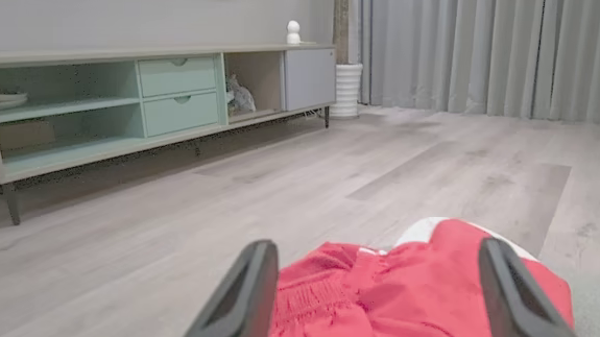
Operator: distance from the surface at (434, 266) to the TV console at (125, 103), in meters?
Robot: 1.864 m
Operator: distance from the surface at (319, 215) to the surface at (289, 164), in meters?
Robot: 0.672 m
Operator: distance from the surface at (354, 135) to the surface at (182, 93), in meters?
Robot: 1.128 m
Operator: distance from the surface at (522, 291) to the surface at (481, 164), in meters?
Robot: 2.325 m
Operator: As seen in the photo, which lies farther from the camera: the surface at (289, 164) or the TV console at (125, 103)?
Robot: the surface at (289, 164)
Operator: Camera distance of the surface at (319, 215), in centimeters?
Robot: 170.3 cm
